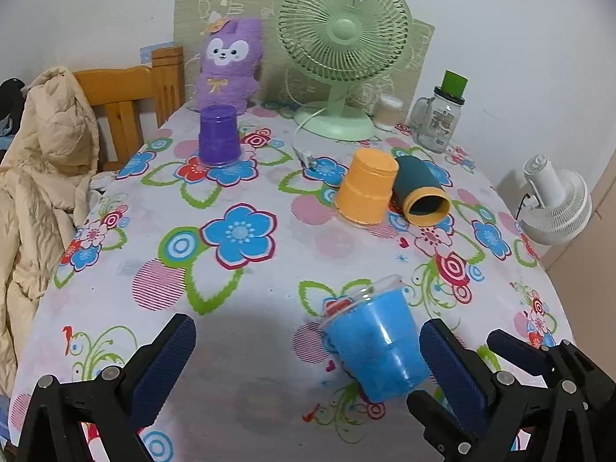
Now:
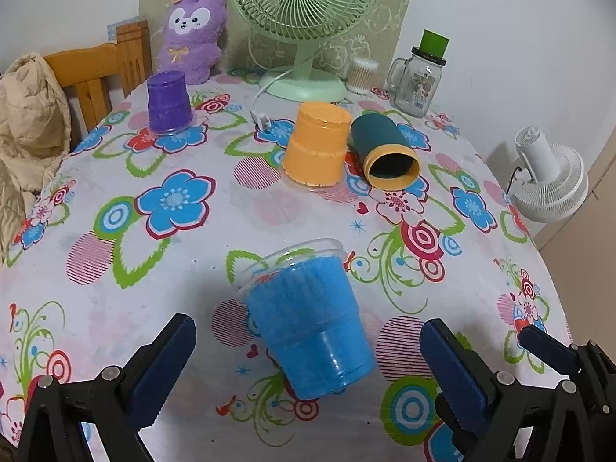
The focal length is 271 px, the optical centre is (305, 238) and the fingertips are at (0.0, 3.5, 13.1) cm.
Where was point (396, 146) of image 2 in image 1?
[432, 188]
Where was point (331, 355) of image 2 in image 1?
[400, 368]
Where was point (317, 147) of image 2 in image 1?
[371, 191]
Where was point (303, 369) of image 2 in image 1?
[377, 380]
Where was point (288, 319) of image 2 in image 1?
[366, 342]
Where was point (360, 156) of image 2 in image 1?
[398, 196]
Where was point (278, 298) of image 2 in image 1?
[357, 326]
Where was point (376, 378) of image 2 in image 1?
[427, 382]
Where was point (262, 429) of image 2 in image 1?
[342, 430]
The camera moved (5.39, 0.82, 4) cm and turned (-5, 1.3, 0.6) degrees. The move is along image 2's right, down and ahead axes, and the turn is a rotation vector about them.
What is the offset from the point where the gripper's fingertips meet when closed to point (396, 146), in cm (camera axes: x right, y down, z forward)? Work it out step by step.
In image 1: (432, 188)
Lens distortion: too large to triangulate
Depth by eye ~ 27.0 cm
Right of the camera ~ 10.0 cm
Down from the camera ~ -10.0 cm
From the fingertips = (right, down, depth) - fingertips = (10.0, -10.0, 27.0) - (0.0, 3.5, 13.1) = (10.0, -13.5, 13.9) cm
Would the fingertips close on that exact spot? no
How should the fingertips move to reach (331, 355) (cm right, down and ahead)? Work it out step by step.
In image 1: (400, 368)
Lens distortion: too large to triangulate
Depth by eye ~ 13.0 cm
Right of the camera ~ 1.4 cm
Down from the camera ~ 6.1 cm
From the fingertips = (right, down, depth) - fingertips = (1.4, 6.1, 13.0) - (0.0, 3.5, 13.1) = (1.4, 2.6, -0.1) cm
Would the fingertips close on that exact spot? no
